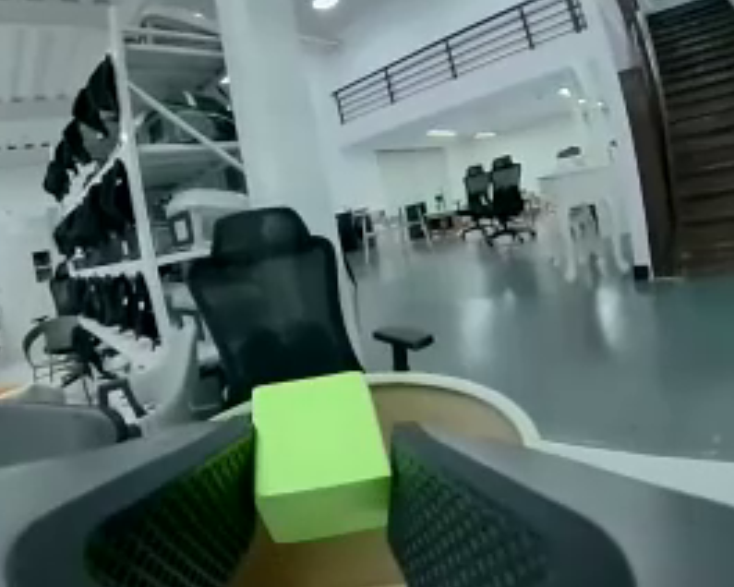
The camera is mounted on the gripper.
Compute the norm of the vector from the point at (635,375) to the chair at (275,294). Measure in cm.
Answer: approx 138.1 cm
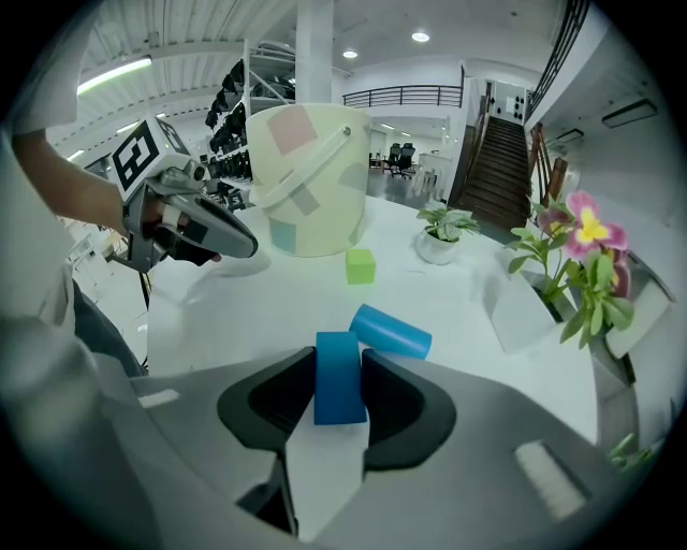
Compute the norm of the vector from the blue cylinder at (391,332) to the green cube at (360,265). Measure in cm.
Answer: approx 7.9 cm
